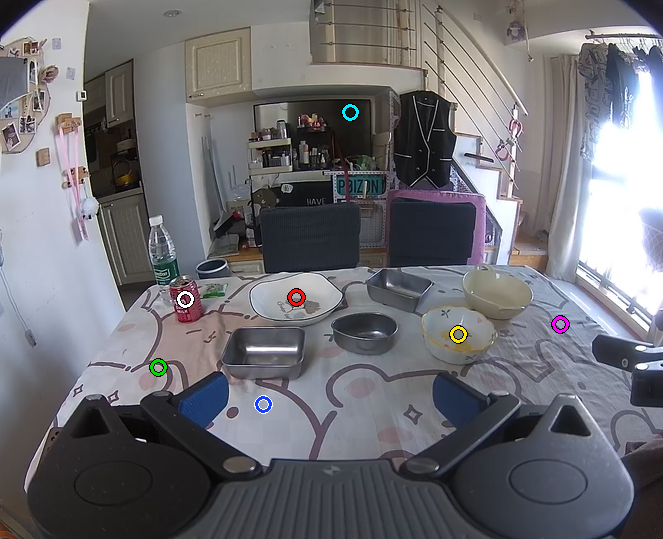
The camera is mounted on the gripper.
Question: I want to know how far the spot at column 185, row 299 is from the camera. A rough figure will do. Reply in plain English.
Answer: Around 64cm.

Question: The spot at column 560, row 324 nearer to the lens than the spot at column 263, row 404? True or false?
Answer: False

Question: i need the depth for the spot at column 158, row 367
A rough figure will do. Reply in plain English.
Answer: 53cm, roughly.

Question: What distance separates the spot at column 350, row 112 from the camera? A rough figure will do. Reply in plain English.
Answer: The camera is 226cm from the spot at column 350, row 112.

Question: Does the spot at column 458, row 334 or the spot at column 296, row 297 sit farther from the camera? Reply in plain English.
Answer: The spot at column 296, row 297 sits farther back.

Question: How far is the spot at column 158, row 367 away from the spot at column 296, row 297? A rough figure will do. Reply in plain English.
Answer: Looks like 36cm.

